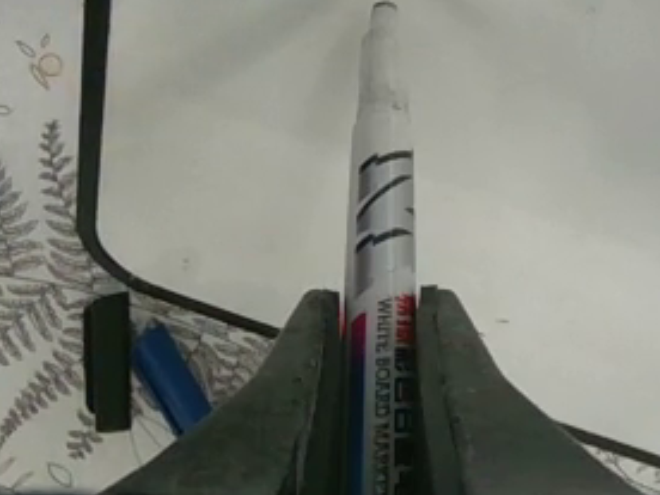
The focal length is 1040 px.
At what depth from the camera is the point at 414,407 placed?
4.00 inches

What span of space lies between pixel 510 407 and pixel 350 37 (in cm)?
13.0

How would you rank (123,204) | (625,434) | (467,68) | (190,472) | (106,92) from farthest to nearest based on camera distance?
(625,434) → (123,204) → (106,92) → (467,68) → (190,472)

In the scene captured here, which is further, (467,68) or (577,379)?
(577,379)

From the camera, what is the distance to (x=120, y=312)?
1.064 feet

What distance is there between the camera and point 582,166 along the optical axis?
0.738 feet

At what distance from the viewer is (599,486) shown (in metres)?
0.078

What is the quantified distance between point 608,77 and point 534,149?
0.091 feet

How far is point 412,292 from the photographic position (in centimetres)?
13.7

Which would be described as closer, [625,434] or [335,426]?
[335,426]

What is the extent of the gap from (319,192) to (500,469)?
178mm

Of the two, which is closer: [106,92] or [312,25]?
[312,25]

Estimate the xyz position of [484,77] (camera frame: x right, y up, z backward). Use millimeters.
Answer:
(32, 35, -211)

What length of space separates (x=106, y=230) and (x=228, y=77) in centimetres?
8.0

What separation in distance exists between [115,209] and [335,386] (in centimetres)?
18.7

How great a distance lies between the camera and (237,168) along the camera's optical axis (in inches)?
10.06

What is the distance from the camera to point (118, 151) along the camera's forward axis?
0.261 m

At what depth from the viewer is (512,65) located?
20.7 cm

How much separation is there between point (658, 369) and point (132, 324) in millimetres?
159

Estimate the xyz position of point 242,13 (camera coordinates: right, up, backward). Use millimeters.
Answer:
(-18, 49, -214)

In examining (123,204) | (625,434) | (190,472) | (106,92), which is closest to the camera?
(190,472)

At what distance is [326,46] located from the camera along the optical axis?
21.6cm

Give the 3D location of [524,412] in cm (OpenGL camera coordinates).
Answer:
(1.8, -1.5, -9.6)
